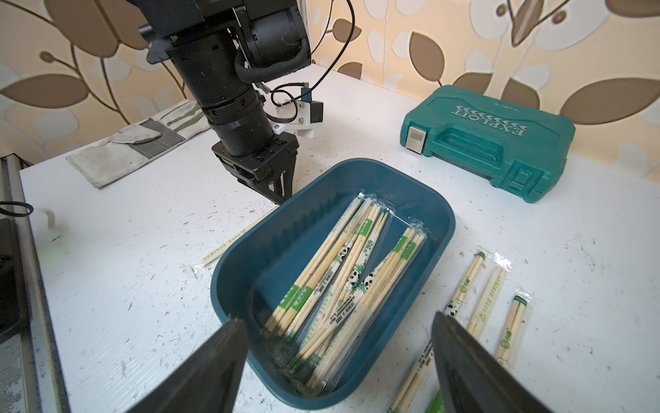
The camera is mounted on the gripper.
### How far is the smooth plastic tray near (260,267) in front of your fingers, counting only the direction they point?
Roughly 151mm.

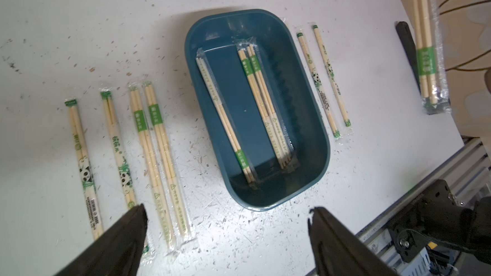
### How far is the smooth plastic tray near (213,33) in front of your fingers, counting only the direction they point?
Roughly 234mm.

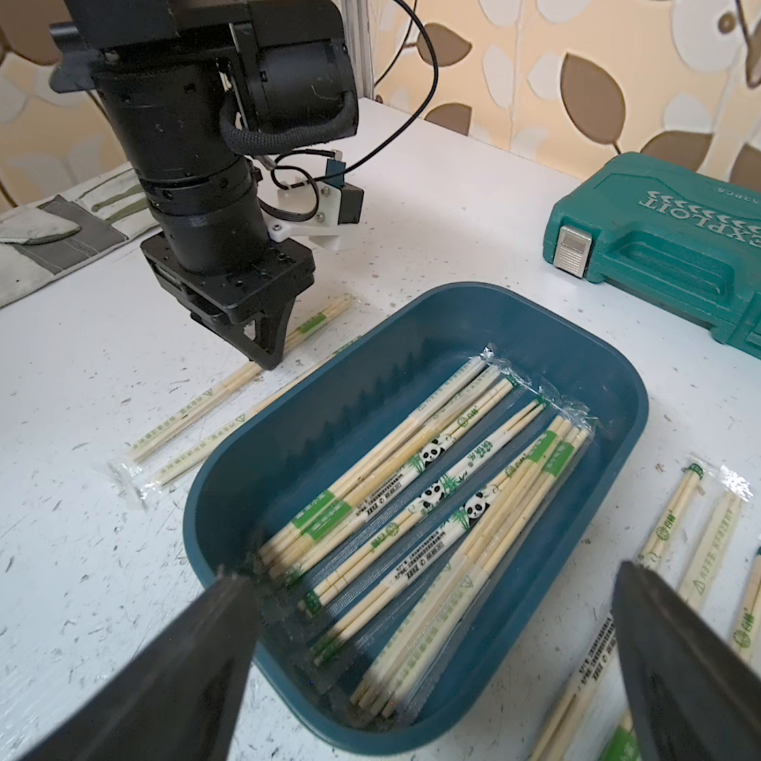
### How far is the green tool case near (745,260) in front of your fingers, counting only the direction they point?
Roughly 322mm.

